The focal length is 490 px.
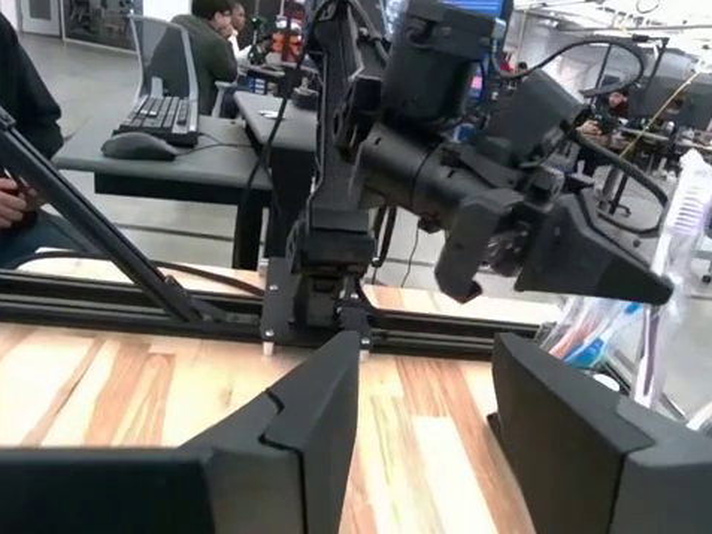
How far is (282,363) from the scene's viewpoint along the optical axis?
52.4cm

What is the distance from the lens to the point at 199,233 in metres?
2.760

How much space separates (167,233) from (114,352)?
2.351 m

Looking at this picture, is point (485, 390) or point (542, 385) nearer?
point (542, 385)

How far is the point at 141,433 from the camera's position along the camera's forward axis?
0.406 m

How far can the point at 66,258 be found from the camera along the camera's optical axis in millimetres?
627

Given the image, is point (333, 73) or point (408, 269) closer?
point (333, 73)

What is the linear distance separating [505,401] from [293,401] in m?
0.044

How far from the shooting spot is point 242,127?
121.5 centimetres

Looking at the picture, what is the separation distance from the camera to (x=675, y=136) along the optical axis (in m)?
3.907

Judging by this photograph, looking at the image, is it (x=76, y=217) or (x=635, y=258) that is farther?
(x=76, y=217)

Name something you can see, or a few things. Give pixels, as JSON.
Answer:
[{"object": "table", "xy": [288, 124]}]

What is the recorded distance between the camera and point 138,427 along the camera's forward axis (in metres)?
0.412

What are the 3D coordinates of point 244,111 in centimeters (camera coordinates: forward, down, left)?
(112.0, -35.7, 25.5)

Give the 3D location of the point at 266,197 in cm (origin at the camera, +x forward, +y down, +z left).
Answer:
(92.6, -13.1, 16.8)

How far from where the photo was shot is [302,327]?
21.78 inches

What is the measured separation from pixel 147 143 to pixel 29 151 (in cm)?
44.3

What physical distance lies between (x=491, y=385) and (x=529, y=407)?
499 mm
